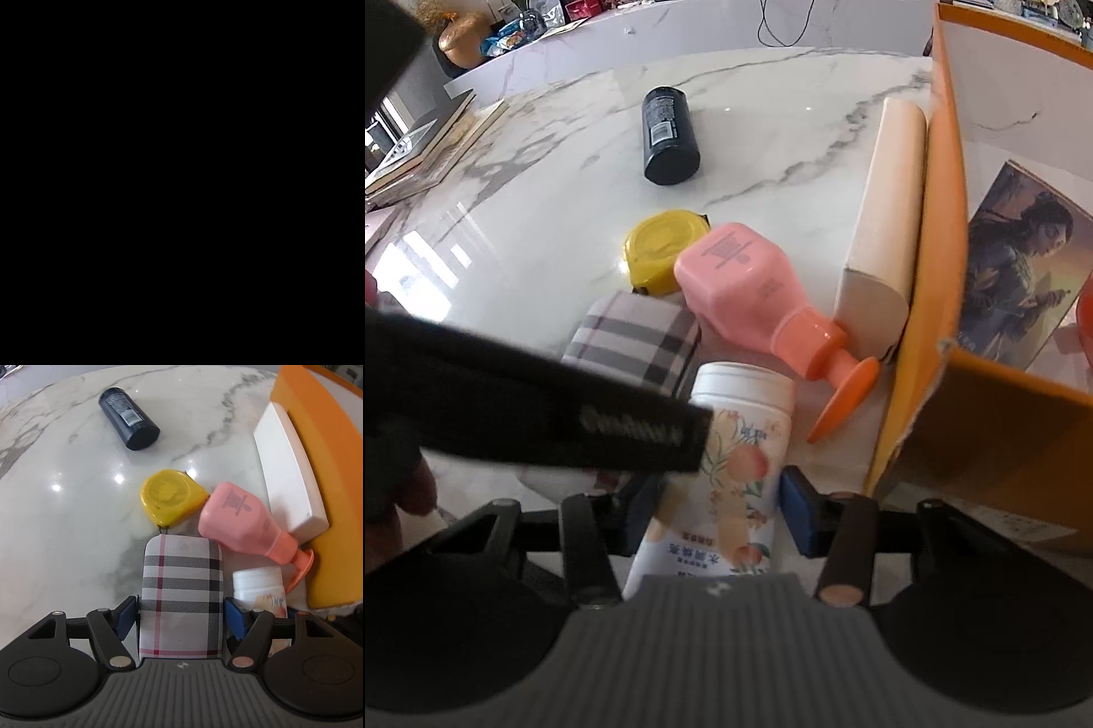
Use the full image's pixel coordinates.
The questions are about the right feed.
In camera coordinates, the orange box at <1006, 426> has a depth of 0.06 m.
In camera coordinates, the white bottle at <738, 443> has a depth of 0.14 m.
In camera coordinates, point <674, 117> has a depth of 0.28 m.
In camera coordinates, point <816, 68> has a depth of 0.36 m.
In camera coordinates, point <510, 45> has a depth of 1.42 m.
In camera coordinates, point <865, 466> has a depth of 0.16 m.
